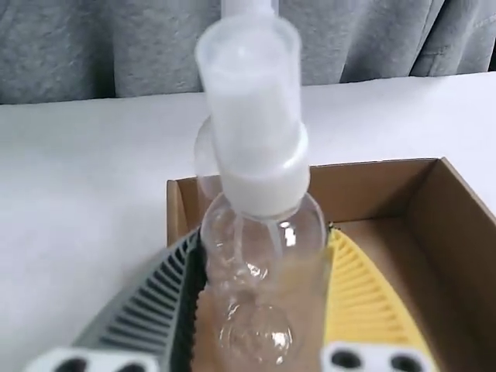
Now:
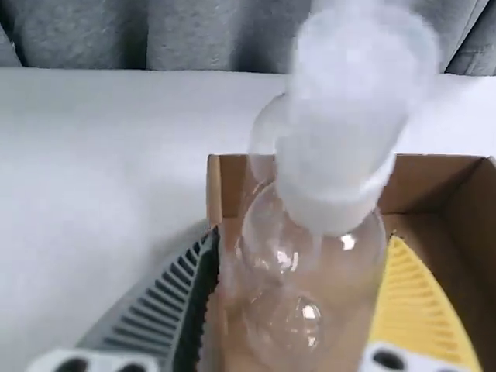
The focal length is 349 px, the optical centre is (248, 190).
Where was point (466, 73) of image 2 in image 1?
[429, 74]
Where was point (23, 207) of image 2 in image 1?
out of view
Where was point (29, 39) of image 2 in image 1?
out of view
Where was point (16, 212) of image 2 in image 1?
out of view
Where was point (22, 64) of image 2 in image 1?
out of view
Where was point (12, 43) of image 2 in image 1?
out of view
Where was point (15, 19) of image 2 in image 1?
out of view
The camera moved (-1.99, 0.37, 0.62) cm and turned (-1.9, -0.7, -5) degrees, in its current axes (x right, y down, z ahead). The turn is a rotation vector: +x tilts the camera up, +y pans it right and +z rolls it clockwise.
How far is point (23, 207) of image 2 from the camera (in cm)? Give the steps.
Match in image 1: out of view, so can't triangulate
Estimated depth ≈ 23.6 cm
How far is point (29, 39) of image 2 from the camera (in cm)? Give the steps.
Match in image 1: out of view, so can't triangulate
Estimated depth ≈ 32.6 cm
